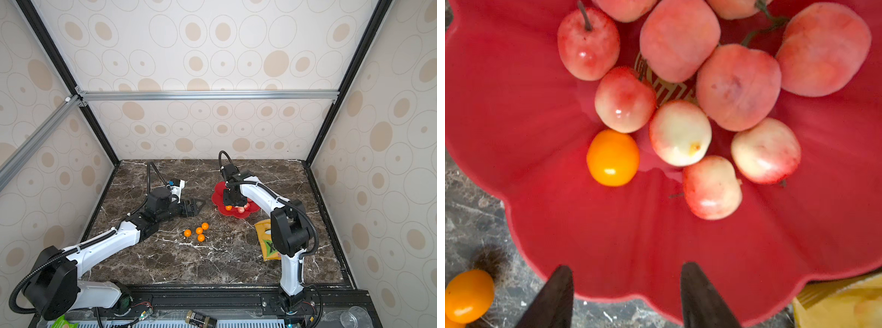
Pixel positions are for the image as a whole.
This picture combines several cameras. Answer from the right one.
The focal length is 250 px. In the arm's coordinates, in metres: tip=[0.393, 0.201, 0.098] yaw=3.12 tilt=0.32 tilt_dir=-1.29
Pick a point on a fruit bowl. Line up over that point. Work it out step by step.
Fruit bowl: pixel (501, 75)
Spot straight below the gripper: (639, 199)
Error right in the picture ≈ -0.077 m
Error up in the picture ≈ 0.073 m
Picture right, in the arm's axes = (cos(yaw), sin(yaw)) = (cos(3.12), sin(3.12)) = (-1.000, 0.022)
Picture up, in the arm's axes = (-sin(yaw), cos(yaw)) = (-0.022, -1.000)
Move = error right × picture right + error up × picture up = -0.077 × (-1.000, 0.022) + 0.073 × (-0.022, -1.000) = (0.075, -0.075) m
Goal = tip + move = (0.393, 0.201) + (0.075, -0.075) = (0.468, 0.126) m
Distance to move = √(0.075² + (-0.075)²) = 0.106 m
Lined up to begin with (within 0.02 m)? 0.106 ≥ 0.02, so no
